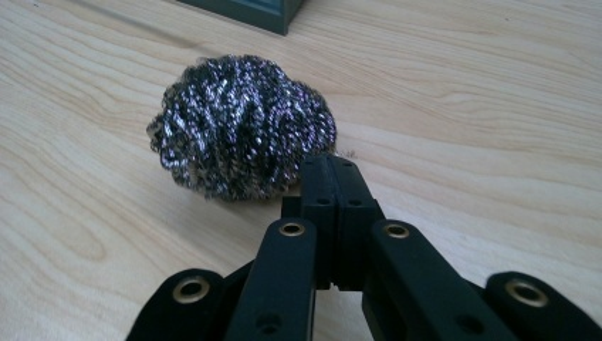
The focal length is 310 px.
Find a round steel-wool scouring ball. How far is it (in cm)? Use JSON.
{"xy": [244, 120], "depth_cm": 10.3}
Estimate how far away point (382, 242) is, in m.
0.068
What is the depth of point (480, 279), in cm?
11.6
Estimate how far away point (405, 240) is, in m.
0.068
